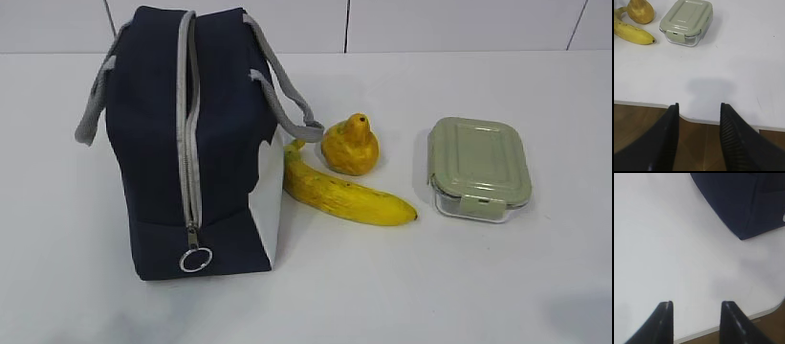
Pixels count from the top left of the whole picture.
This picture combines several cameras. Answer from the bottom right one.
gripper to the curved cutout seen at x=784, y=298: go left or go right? I'd say right.
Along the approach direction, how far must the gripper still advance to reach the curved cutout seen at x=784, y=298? About 216 millimetres.
